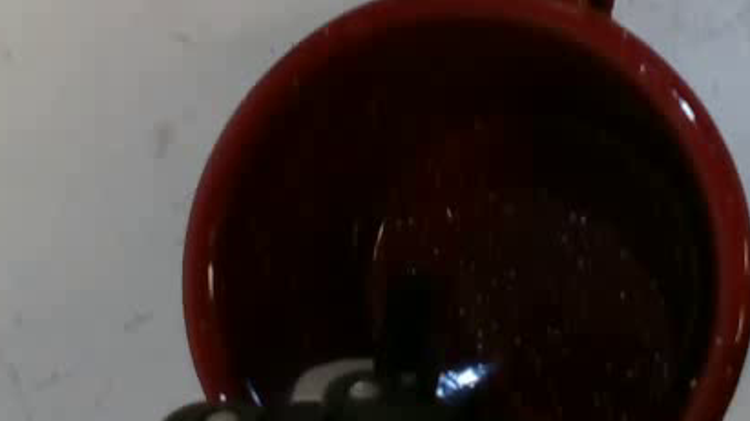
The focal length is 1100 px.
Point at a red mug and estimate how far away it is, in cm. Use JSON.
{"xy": [480, 133], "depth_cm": 27.4}
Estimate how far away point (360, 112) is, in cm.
22.9
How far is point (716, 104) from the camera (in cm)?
26.9
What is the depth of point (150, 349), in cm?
29.0
